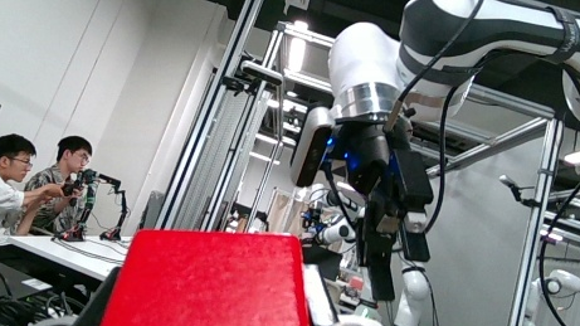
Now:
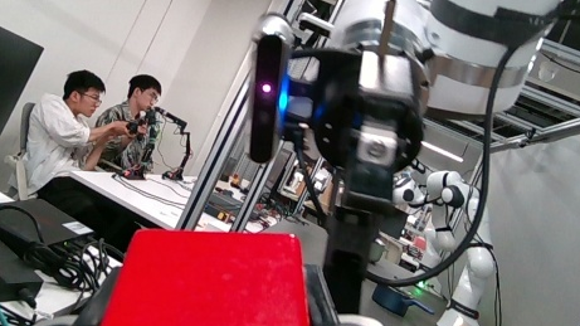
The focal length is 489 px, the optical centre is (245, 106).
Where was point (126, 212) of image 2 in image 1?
[71, 272]
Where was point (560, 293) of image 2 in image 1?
[487, 303]
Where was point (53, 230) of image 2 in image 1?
[15, 287]
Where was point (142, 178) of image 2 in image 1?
[81, 239]
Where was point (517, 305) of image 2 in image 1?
[452, 321]
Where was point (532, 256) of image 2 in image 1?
[459, 273]
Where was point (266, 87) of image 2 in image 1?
moved
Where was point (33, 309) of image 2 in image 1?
out of view
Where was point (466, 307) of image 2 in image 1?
out of view
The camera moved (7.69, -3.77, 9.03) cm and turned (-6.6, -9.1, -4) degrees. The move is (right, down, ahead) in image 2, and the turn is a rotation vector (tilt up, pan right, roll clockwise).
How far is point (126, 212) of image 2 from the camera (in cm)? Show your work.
In image 1: (71, 272)
Lens distortion: small
Without the rotation = (71, 272) rotated by (6.6, 9.1, 4) degrees = (150, 197)
Disparity in x = 150 - 126 = 24 px
Pixels from centre = 150 - 245 = -95 px
Depth = (focal length * move right - pixels from centre * move ahead) / disparity = (489 * 7.69 - (-95) * 9.03) / 24 = (3760.41 - (-857.85)) / 24 = 4618.26 / 24 = 192.4 cm
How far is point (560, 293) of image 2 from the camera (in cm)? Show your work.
In image 1: (487, 303)
Lens distortion: small
Without the rotation = (487, 303) rotated by (6.6, 9.1, 4) degrees = (566, 275)
Disparity in y = 275 - 293 = -18 px
Pixels from centre = 275 - 106 = 169 px
Depth = (focal length * move down - pixels from centre * move ahead) / disparity = (489 * (-3.77) - 169 * 9.03) / (-18) = (-1843.53 - 1526.07) / (-18) = -3369.6 / (-18) = 187.2 cm
